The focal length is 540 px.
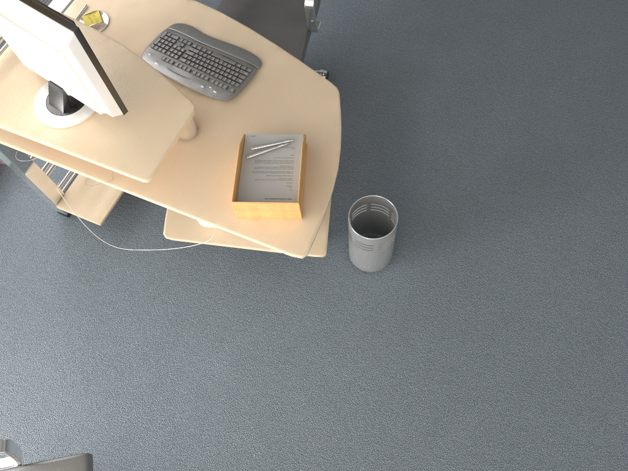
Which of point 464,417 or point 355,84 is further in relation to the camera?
point 355,84

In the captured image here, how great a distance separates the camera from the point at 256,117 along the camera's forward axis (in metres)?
2.08

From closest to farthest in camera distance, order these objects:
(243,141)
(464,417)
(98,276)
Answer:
(243,141)
(464,417)
(98,276)

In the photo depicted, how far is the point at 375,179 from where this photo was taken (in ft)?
9.09

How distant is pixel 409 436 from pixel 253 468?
0.65 m

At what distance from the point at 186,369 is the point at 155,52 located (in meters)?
1.36

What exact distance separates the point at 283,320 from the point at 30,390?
1.16 metres

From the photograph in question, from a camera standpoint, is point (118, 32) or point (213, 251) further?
point (213, 251)

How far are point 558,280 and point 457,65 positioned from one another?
4.36ft

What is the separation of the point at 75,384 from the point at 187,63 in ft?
4.87

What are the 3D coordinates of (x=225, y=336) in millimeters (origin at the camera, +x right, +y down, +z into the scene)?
(-400, 458, 2471)

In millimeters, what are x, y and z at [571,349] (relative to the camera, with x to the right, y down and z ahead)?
(1112, 493, 2344)

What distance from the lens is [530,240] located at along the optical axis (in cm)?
257

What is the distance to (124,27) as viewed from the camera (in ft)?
7.63

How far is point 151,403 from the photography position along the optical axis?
93.1 inches

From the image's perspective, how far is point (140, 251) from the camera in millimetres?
2681

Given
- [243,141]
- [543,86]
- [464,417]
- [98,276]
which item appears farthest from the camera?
[543,86]

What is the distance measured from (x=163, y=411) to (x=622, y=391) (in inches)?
76.3

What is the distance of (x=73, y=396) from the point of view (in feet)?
7.87

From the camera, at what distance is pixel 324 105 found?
82.0 inches

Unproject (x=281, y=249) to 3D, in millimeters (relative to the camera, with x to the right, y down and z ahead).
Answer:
(-109, 47, 1834)

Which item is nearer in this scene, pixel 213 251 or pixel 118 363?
pixel 118 363

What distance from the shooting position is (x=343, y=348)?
241 cm
